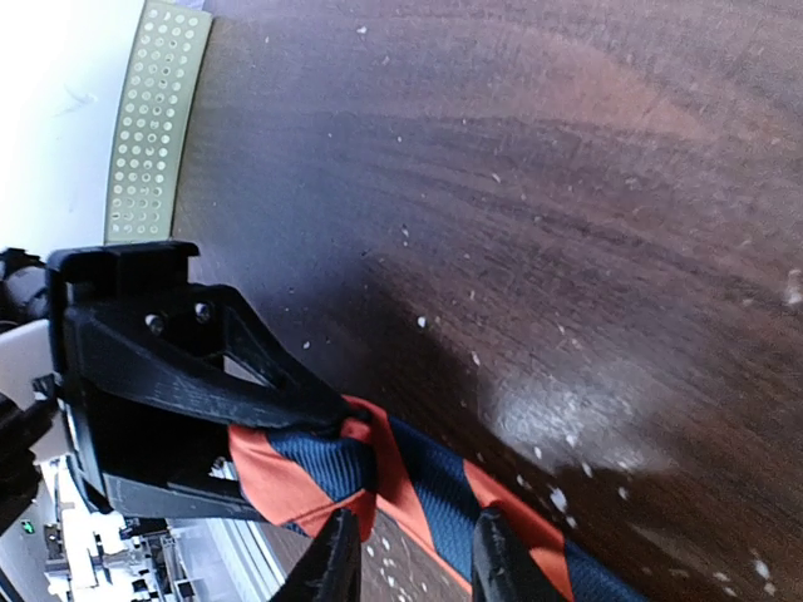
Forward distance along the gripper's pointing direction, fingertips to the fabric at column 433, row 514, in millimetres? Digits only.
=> 9
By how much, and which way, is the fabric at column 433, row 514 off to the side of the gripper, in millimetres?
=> right by 5
